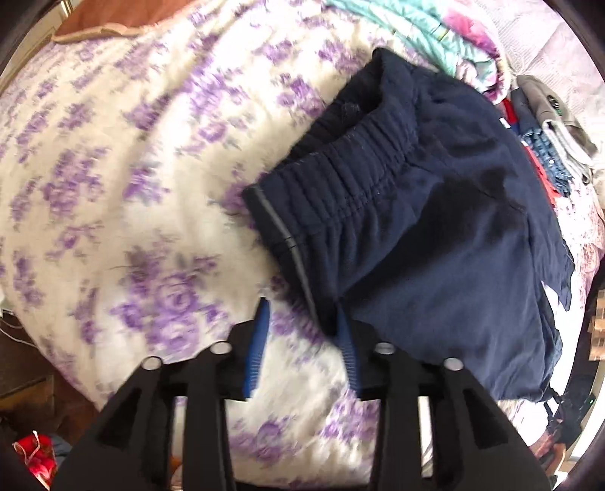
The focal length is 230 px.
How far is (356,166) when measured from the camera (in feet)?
0.506

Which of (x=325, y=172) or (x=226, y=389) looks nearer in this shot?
(x=226, y=389)

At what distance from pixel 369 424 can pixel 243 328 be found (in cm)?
19.6

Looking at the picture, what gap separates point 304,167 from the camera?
0.494 ft

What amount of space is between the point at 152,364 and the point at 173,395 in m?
0.014

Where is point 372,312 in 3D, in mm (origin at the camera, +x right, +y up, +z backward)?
(50, -45, -154)

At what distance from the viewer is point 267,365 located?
0.169m

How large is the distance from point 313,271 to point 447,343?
127 millimetres

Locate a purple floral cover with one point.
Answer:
(114, 169)

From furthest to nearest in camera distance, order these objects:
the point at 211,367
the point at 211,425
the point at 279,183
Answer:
the point at 279,183 → the point at 211,367 → the point at 211,425

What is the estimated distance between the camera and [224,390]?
63mm

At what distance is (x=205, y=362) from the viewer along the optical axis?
0.069m

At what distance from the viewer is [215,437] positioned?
4.1 centimetres

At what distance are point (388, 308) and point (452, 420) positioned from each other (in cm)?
11.3

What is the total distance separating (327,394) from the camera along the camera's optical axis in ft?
0.578

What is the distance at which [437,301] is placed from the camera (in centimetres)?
15.3

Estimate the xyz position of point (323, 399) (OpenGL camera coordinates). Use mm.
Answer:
(20, -134, -174)

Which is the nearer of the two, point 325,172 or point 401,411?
point 401,411
